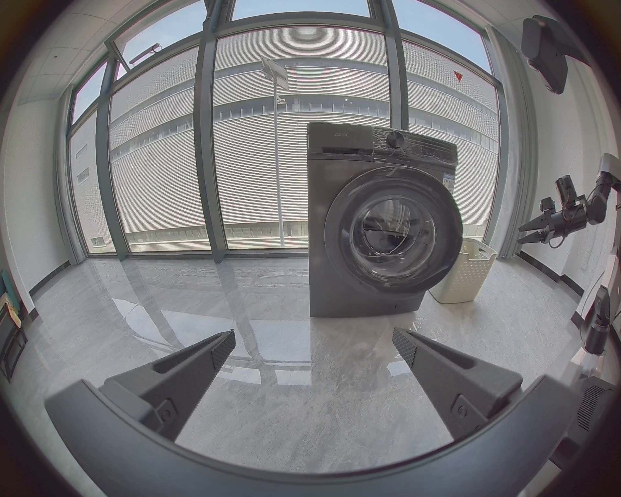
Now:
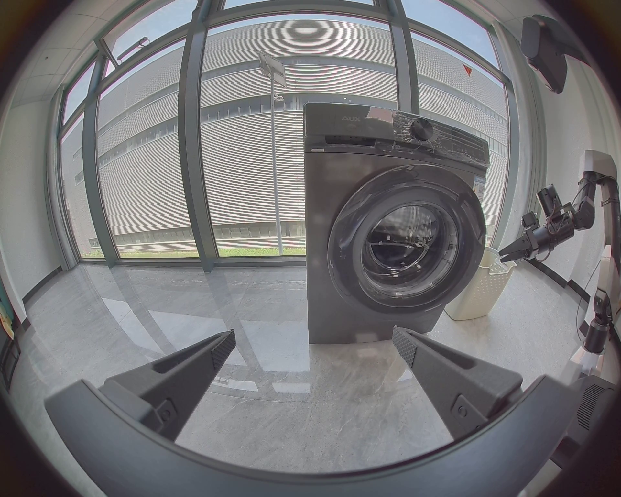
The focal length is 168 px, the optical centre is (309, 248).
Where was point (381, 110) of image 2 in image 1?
[365, 127]
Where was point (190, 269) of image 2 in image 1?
[201, 260]
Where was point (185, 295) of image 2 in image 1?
[197, 282]
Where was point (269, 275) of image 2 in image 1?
[274, 265]
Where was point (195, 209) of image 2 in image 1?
[208, 204]
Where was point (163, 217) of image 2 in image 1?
[175, 213]
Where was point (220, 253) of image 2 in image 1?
[229, 246]
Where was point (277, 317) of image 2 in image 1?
[282, 298]
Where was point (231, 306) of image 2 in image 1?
[241, 290]
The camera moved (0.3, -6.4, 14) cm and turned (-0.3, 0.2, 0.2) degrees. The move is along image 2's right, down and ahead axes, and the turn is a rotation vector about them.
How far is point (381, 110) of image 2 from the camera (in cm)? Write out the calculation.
Same point in image 1: (365, 127)
Lens distortion: too large to triangulate
Depth ≈ 30.8 cm
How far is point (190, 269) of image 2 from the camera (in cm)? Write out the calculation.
Same point in image 1: (201, 260)
Lens distortion: too large to triangulate
Depth ≈ 122.8 cm
